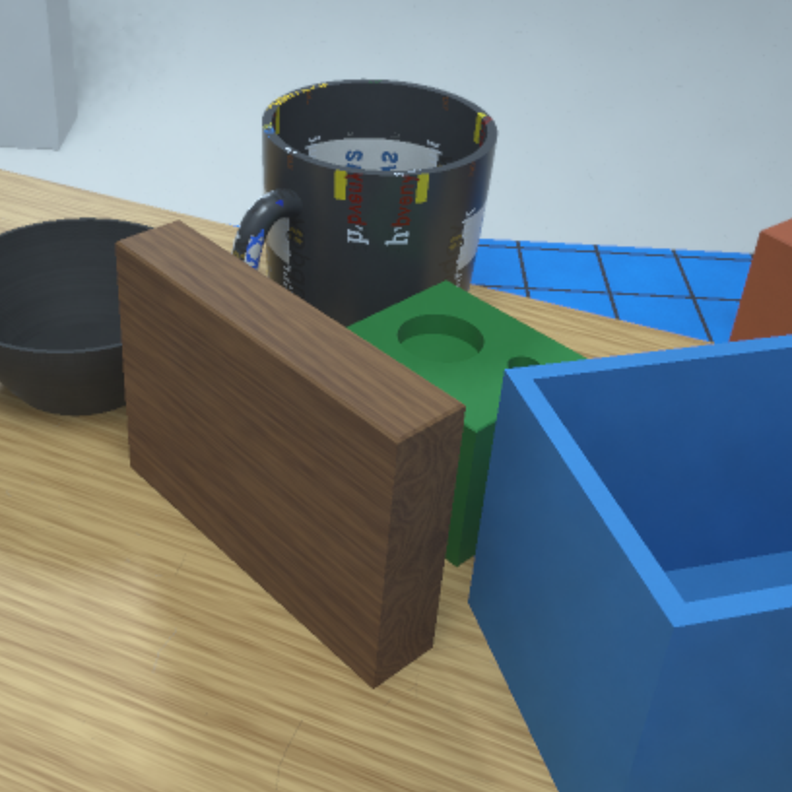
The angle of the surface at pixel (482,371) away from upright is 90°.
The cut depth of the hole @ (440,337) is 0.8cm.
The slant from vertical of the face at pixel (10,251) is 16°.
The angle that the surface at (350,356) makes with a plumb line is 90°.
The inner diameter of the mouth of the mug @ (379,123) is 7.7cm.
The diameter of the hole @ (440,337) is 2.8cm.
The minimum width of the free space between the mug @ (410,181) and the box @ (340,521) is 2.5cm.
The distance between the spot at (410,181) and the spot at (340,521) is 12.9cm.
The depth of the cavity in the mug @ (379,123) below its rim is 8.6cm.
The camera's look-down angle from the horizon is 37°.
